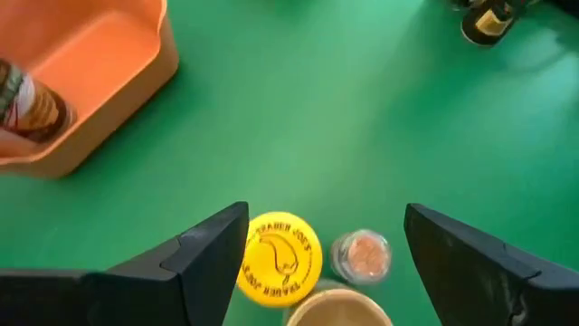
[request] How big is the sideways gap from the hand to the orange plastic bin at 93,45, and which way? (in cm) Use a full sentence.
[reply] With respect to the gripper tips, the lateral displacement of the orange plastic bin is 22.0 cm left.
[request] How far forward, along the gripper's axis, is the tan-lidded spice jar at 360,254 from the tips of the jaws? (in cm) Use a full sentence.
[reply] Along where the gripper points, the separation between its tips and the tan-lidded spice jar at 360,254 is 8.1 cm.
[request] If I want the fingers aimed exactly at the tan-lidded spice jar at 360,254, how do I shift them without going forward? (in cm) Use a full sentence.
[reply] You point straight at the tan-lidded spice jar at 360,254 after moving 3.9 cm right and 7.7 cm down.
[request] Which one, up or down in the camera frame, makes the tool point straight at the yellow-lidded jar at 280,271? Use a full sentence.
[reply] Judging by the wrist camera, the tool tip reaches alignment with the yellow-lidded jar at 280,271 by moving down.
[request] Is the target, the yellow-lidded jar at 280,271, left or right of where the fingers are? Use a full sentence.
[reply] The side of the gripper that the yellow-lidded jar at 280,271 is on is the left.
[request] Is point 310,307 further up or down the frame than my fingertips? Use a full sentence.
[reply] In the frame, point 310,307 appears further down.
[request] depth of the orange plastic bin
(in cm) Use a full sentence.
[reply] The estimated depth of the orange plastic bin from the camera is 30.5 cm.
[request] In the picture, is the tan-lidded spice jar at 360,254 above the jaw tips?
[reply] No.
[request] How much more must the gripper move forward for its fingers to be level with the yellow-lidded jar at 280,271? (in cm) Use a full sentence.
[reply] Projected onto the approach axis, the distance from the fingertips to the yellow-lidded jar at 280,271 comes to 3.3 cm.
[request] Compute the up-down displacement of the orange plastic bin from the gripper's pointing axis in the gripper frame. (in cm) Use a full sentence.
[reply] From the hand camera's perspective, the orange plastic bin is offset from the gripper centerline by 7.0 cm up.
